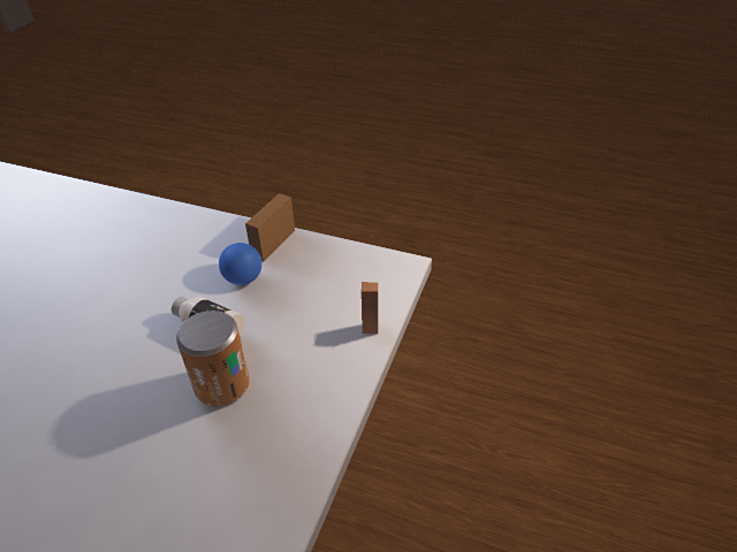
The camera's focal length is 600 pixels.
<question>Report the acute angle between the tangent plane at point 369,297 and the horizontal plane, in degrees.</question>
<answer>88</answer>
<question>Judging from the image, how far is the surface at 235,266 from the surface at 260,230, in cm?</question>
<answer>8.0</answer>
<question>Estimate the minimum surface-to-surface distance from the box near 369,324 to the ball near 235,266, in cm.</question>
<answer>18.3</answer>
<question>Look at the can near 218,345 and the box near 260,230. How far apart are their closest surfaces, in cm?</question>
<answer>21.3</answer>
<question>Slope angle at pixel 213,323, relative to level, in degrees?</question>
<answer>0</answer>
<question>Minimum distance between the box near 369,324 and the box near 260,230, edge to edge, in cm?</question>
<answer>21.6</answer>
